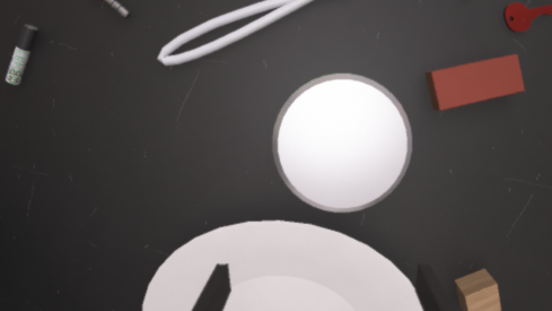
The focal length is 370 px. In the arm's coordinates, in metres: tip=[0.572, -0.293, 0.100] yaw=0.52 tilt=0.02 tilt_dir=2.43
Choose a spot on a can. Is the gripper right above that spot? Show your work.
Can: pixel (342, 143)
Spot straight below the gripper: (324, 196)
Offset right in the picture ≈ 0.011 m
Offset up in the picture ≈ 0.043 m
Picture right, in the arm's axes = (cos(yaw), sin(yaw)) = (cos(0.52), sin(0.52)) = (0.868, 0.497)
Picture up, in the arm's axes = (-sin(yaw), cos(yaw)) = (-0.497, 0.868)
Move = offset right * picture right + offset up * picture up = 0.011 * (0.868, 0.497) + 0.043 * (-0.497, 0.868) = (-0.012, 0.043) m
New position = tip + move = (0.572, -0.293) + (-0.012, 0.043) = (0.560, -0.250) m
Length of the move = sqrt((-0.012)^2 + 0.043^2) = 0.045 m
Lined up (within 0.02 m)? 0.045 >= 0.02, so no
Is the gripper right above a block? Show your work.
Block: pixel (474, 81)
Spot straight below the gripper: (324, 196)
Offset right in the picture ≈ 0.100 m
Offset up in the picture ≈ 0.082 m
Picture right, in the arm's axes = (cos(yaw), sin(yaw)) = (cos(0.52), sin(0.52)) = (0.868, 0.497)
Picture up, in the arm's axes = (-sin(yaw), cos(yaw)) = (-0.497, 0.868)
Move = offset right * picture right + offset up * picture up = 0.100 * (0.868, 0.497) + 0.082 * (-0.497, 0.868) = (0.046, 0.121) m
New position = tip + move = (0.572, -0.293) + (0.046, 0.121) = (0.618, -0.172) m
Length of the move = sqrt(0.046^2 + 0.121^2) = 0.129 m
Lined up (within 0.02 m)? 0.129 >= 0.02, so no
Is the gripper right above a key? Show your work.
Key: pixel (526, 15)
Spot straight below the gripper: (324, 196)
Offset right in the picture ≈ 0.148 m
Offset up in the picture ≈ 0.135 m
Picture right, in the arm's axes = (cos(yaw), sin(yaw)) = (cos(0.52), sin(0.52)) = (0.868, 0.497)
Picture up, in the arm's axes = (-sin(yaw), cos(yaw)) = (-0.497, 0.868)
Move = offset right * picture right + offset up * picture up = 0.148 * (0.868, 0.497) + 0.135 * (-0.497, 0.868) = (0.061, 0.191) m
New position = tip + move = (0.572, -0.293) + (0.061, 0.191) = (0.633, -0.102) m
Length of the move = sqrt(0.061^2 + 0.191^2) = 0.201 m
Lined up (within 0.02 m)? 0.201 >= 0.02, so no
